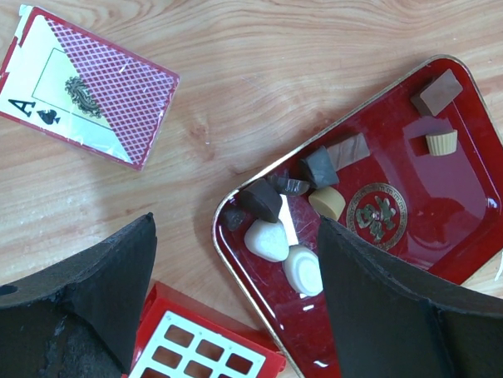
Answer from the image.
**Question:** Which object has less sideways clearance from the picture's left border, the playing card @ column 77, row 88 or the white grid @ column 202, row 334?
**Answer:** The playing card

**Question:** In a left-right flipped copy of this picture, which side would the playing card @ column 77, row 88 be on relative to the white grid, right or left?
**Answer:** Right

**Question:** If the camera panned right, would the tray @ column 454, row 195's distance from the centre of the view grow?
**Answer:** No

